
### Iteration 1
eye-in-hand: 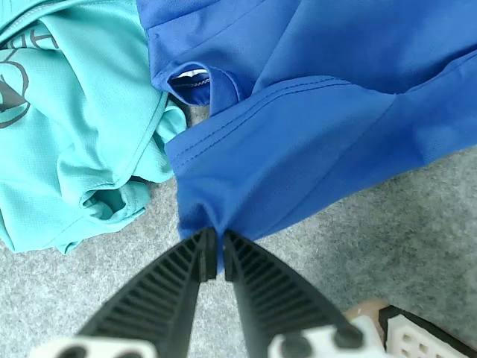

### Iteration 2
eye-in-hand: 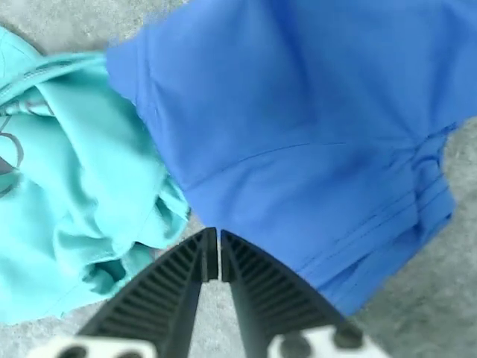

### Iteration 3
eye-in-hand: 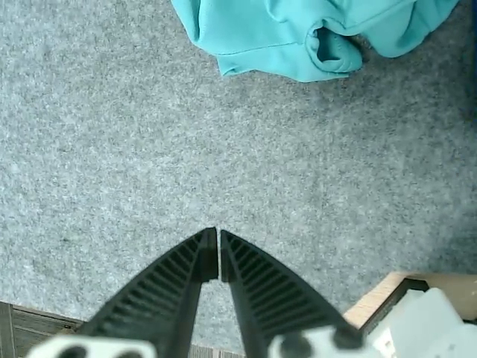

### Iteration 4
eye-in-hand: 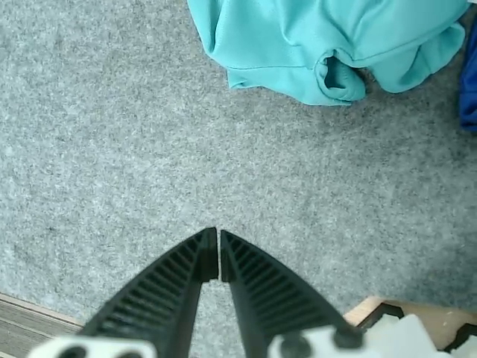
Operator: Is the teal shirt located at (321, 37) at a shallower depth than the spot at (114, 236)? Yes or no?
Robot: yes
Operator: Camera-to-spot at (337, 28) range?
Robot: 19.1 centimeters
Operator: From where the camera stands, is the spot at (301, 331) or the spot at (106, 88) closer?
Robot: the spot at (301, 331)
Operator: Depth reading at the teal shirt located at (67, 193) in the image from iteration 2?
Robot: 19.6 centimeters
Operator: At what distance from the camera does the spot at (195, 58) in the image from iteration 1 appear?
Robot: 20.2 centimeters
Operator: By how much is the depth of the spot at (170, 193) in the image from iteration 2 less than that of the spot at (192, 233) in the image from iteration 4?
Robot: 5.4 centimeters
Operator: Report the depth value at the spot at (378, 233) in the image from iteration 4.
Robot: 23.1 centimeters
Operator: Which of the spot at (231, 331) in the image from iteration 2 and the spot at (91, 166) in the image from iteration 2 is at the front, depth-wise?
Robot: the spot at (91, 166) in the image from iteration 2
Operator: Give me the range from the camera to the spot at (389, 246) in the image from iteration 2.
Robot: 20.0 centimeters
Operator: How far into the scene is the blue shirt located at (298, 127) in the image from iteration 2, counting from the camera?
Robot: 20.0 centimeters
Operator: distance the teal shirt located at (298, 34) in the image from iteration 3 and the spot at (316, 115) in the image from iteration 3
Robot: 5.8 centimeters
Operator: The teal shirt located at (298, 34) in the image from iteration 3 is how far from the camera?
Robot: 18.4 centimeters
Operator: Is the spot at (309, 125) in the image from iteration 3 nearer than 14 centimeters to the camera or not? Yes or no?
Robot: no
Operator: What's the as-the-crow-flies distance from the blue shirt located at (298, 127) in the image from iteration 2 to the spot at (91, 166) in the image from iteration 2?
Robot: 12.3 centimeters
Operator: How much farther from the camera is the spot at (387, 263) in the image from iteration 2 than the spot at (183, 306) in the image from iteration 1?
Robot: 10.7 centimeters
